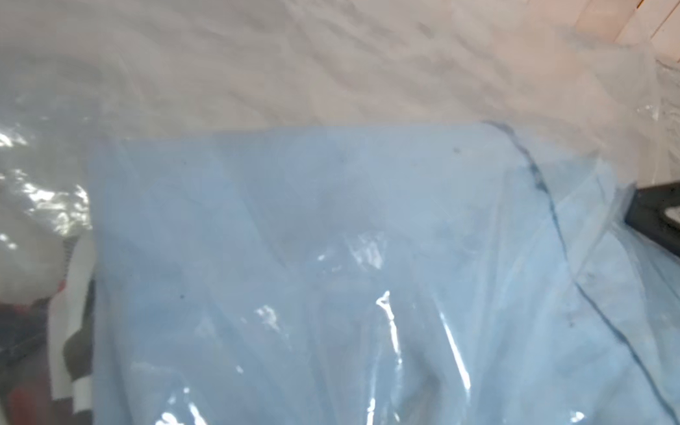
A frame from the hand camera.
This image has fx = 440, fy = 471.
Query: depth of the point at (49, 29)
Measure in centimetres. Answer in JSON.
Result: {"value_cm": 24.8}
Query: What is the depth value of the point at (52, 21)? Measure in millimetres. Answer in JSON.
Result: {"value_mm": 252}
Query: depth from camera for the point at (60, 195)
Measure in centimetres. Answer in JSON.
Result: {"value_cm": 19.5}
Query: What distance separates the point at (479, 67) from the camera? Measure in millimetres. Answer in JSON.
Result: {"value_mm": 343}
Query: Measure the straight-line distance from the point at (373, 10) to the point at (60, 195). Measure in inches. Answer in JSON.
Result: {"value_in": 9.5}
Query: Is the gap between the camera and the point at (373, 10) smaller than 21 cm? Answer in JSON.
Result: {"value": false}
